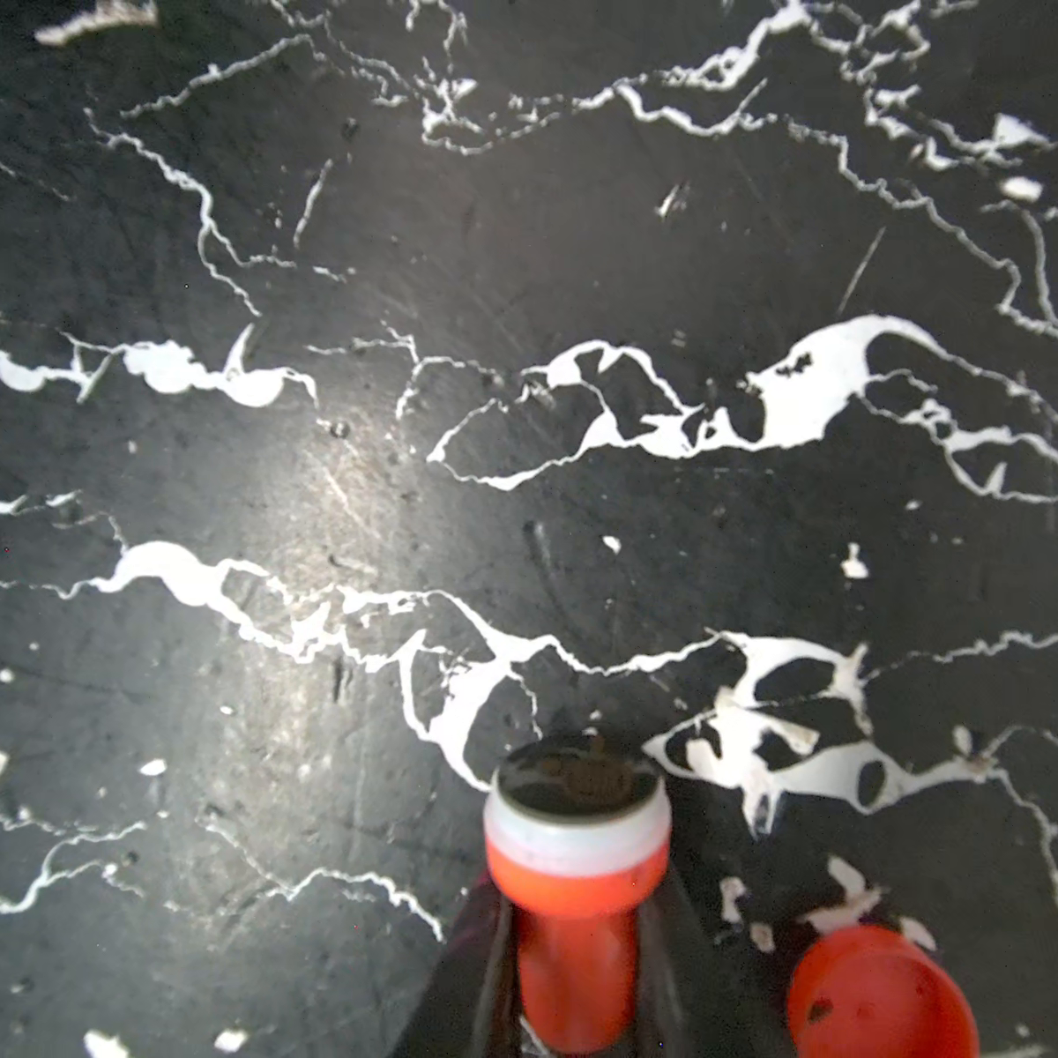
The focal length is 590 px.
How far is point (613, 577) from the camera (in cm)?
9.8
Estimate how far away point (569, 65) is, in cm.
10.4
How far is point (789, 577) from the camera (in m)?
0.098
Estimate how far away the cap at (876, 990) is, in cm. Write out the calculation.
Physical span: about 2.6 cm
Endpoints: (789, 990), (960, 990)
Apparent span = 960 - 789 = 171 px
Depth = focal length * physical span / apparent span = 590 * 2.6 / 171 = 9.0 cm
